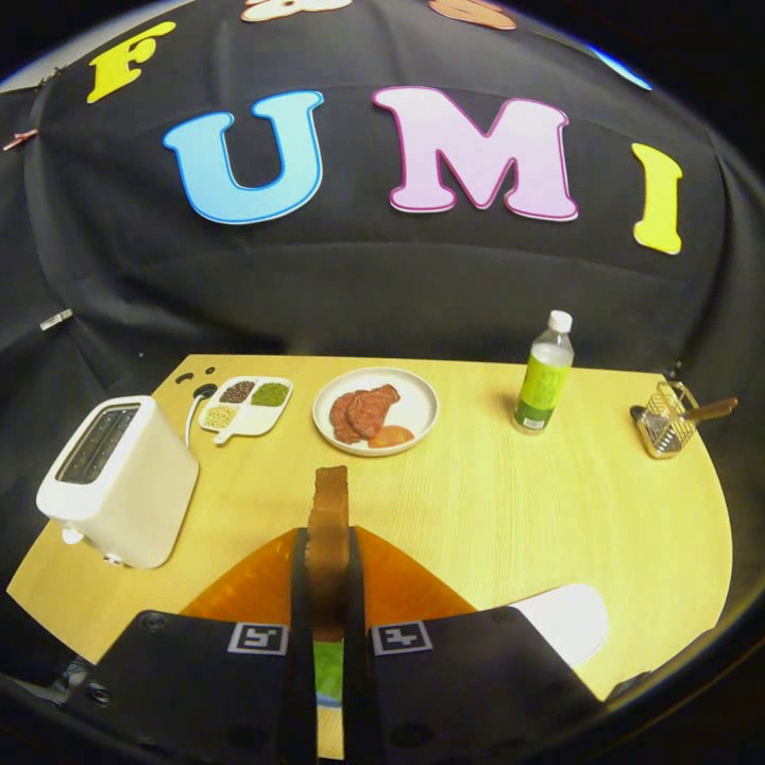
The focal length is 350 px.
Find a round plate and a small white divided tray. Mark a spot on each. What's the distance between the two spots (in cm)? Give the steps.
Round plate: at (413, 412), depth ≈ 56.1 cm
Small white divided tray: at (253, 421), depth ≈ 58.6 cm
Difference across the image ≈ 27.0 cm
Depth difference = 58.6 − 56.1 = 2.5 cm
Distance = √(difference across the image² + depth difference²) = √(27.0² + 2.5²) = 27.1 cm
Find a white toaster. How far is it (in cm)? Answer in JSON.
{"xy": [116, 487], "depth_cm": 31.6}
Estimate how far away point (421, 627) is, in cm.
6.7
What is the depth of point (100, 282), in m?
0.764
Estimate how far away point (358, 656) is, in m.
0.062
